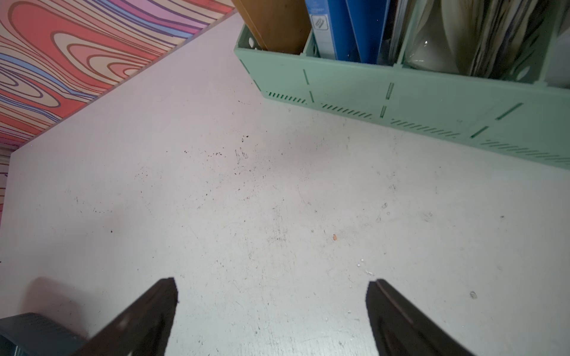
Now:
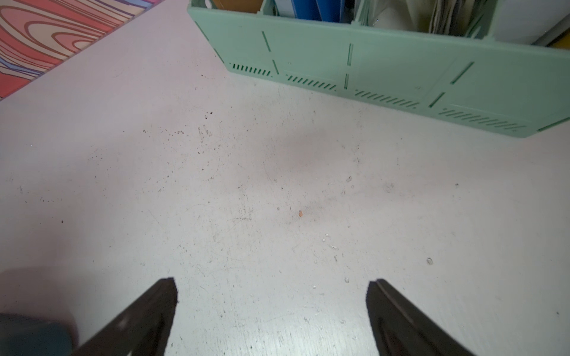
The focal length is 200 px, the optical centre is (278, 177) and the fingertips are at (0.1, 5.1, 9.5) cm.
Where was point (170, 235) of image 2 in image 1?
[208, 250]
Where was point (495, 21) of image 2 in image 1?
[546, 67]
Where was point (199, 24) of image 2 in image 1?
[243, 61]
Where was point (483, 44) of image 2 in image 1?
[534, 89]
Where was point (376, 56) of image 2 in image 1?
[416, 93]
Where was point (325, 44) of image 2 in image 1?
[365, 81]
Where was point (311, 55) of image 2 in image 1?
[350, 90]
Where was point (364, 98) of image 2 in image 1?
[399, 126]
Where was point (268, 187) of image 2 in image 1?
[302, 209]
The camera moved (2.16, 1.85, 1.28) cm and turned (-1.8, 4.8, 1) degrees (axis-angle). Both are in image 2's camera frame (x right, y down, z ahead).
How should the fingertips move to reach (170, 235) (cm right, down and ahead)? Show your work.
Same point in image 1: (208, 250)
Lens distortion: small
Without the rotation = (208, 250) rotated by (1.8, -4.8, -1) degrees = (191, 247)
Shift in x = 191 - 170 = 21 px
Pixels from centre = 191 - 278 = -87 px
Depth = (focal length * move right - pixels from centre * move ahead) / shift = (200 * 2.16 - (-87) * 1.28) / 21 = (432 - (-111.36)) / 21 = 543.36 / 21 = 25.9 cm
Right of the camera: about -13.9 cm
Down from the camera: about 7.0 cm
From the fingertips = (right, down, depth) - fingertips = (-13.9, 7.0, 25.9) - (0.1, 5.1, 9.5) = (-14.0, 1.9, 16.4) cm
Between the fingers? no
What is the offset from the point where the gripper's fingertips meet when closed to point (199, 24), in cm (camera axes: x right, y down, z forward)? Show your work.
Same point in image 1: (243, 61)
Lens distortion: small
Without the rotation = (243, 61) rotated by (1.8, -4.8, -1) degrees = (222, 51)
Shift in y = 51 - 24 = 27 px
Pixels from centre = 51 - 177 = -126 px
Depth = (focal length * move down - pixels from centre * move ahead) / shift = (200 * 1.85 - (-126) * 1.28) / 27 = (370 - (-161.28)) / 27 = 531.28 / 27 = 19.7 cm
Right of the camera: about -7.8 cm
Down from the camera: about -14.1 cm
From the fingertips = (right, down, depth) - fingertips = (-7.8, -14.1, 19.7) - (0.1, 5.1, 9.5) = (-7.9, -19.2, 10.2) cm
Between the fingers? no
